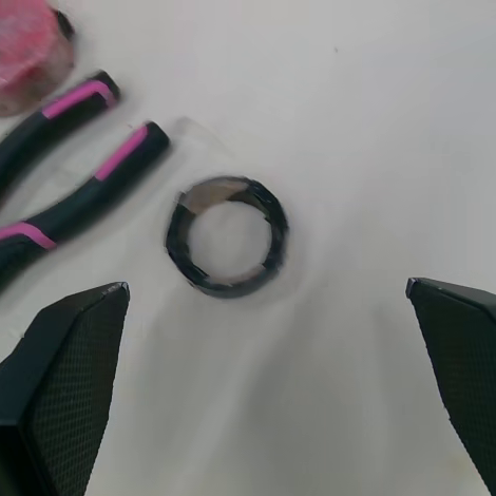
At which pixel can you see a tape roll, and how far away, in mm? Answer: column 175, row 241, 144 millimetres
